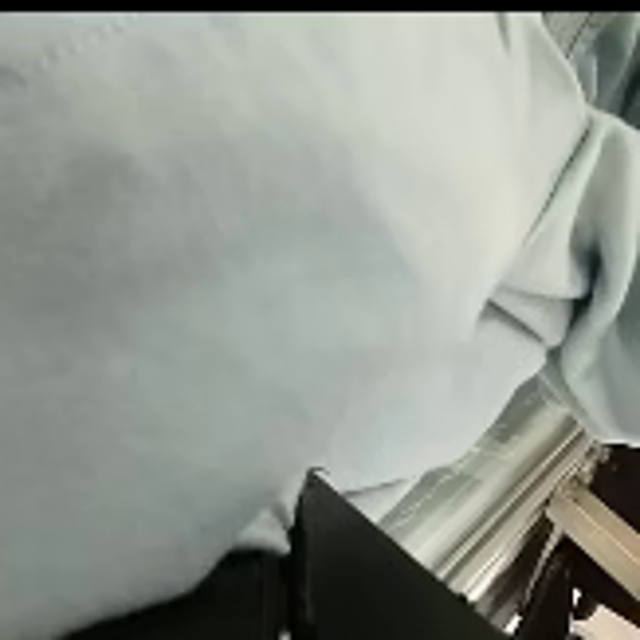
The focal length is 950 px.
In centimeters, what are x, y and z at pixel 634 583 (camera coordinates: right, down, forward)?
(15.9, 13.3, 47.6)

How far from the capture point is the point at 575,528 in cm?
49.4

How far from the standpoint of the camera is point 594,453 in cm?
53.1

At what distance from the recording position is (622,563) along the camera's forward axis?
0.480m

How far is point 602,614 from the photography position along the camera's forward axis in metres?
0.511

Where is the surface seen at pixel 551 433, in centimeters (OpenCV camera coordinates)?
(11.6, 5.7, 47.3)

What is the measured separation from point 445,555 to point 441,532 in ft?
0.088

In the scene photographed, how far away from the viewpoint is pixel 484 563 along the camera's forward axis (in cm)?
43.8

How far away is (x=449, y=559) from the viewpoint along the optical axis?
41.6 cm

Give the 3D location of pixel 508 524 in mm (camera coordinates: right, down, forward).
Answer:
(91, 99, 456)

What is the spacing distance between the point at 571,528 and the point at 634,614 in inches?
2.14

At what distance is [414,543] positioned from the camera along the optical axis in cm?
36.2

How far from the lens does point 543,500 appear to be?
0.489m

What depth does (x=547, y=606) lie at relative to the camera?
52.6 cm
